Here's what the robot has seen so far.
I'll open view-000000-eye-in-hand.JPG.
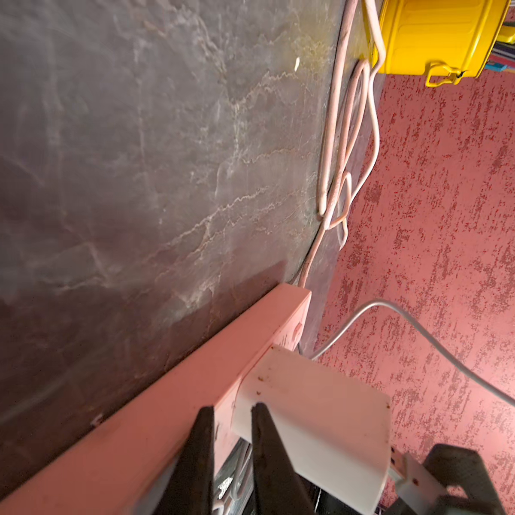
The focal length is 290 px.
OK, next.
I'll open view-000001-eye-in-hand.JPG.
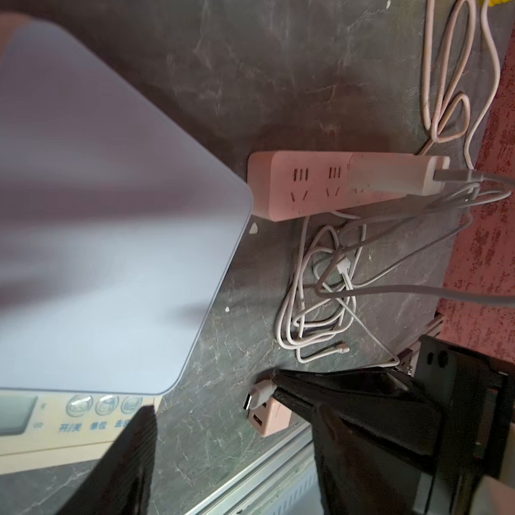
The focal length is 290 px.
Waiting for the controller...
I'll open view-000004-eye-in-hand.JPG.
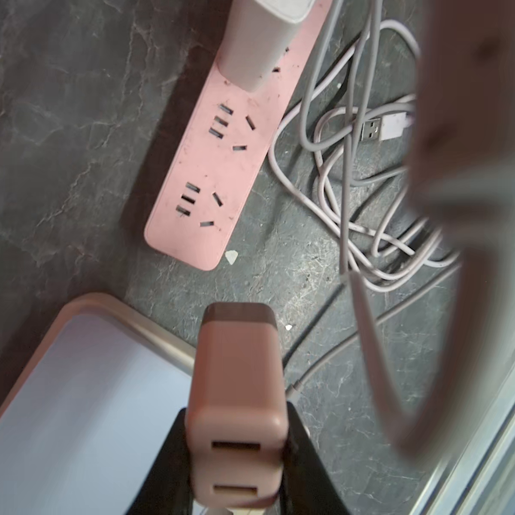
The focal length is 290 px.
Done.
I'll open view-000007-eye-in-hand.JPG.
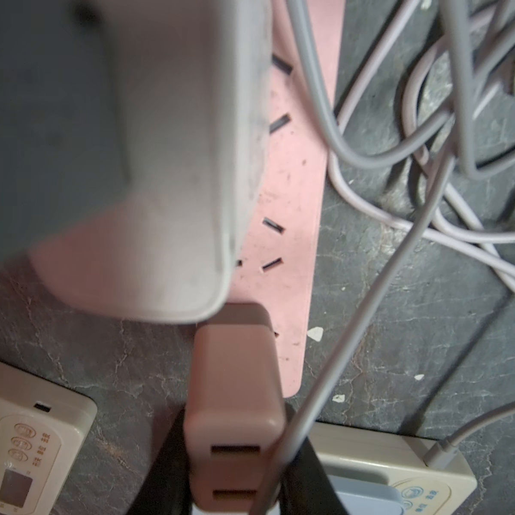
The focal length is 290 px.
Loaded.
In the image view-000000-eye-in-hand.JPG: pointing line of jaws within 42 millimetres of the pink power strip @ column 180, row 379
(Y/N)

Y

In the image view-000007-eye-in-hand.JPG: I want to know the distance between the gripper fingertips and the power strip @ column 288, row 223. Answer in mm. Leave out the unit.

62

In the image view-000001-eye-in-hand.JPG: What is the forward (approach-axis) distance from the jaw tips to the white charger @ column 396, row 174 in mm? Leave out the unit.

155

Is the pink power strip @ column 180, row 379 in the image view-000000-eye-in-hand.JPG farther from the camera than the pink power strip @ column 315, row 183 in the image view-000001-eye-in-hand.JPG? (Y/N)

N

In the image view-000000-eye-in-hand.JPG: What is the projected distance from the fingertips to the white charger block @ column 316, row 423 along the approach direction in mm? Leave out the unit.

7

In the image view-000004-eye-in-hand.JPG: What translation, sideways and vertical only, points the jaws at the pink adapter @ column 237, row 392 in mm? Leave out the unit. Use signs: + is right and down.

1, -26

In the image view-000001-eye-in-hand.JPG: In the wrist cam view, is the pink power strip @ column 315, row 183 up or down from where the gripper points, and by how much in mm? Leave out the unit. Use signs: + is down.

-35

